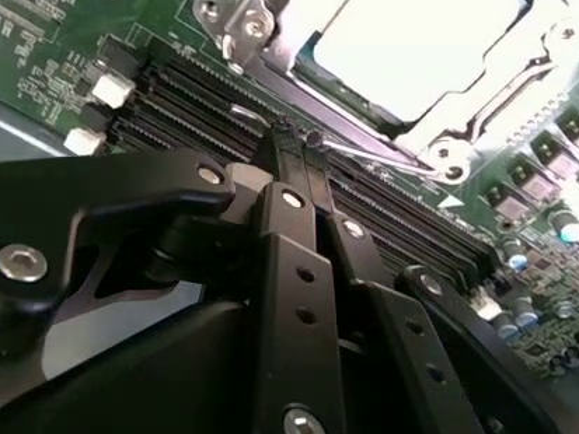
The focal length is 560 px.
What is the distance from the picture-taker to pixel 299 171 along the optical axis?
13.9cm

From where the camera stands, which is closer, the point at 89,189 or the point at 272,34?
the point at 89,189

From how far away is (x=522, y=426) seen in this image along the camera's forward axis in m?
0.095

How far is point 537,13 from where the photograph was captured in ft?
0.484

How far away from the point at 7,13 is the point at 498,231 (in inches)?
6.88

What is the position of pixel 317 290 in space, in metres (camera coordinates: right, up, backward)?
(0.004, -0.012, -0.091)

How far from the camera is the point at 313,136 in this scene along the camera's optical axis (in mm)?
165

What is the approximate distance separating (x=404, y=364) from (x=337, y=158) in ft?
0.346

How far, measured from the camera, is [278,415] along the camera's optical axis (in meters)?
0.064

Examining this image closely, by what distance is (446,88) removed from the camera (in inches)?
6.34

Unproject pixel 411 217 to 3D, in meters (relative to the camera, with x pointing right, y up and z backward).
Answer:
(0.042, 0.000, -0.196)

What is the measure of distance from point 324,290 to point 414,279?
3.4cm

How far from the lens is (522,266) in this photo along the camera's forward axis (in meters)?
0.204

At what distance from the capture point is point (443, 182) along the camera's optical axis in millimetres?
190

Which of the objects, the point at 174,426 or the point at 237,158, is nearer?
the point at 174,426

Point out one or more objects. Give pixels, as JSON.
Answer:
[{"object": "thin wire locking lever", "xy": [387, 156]}]

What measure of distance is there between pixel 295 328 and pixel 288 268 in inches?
0.58

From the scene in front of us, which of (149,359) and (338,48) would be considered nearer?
(149,359)
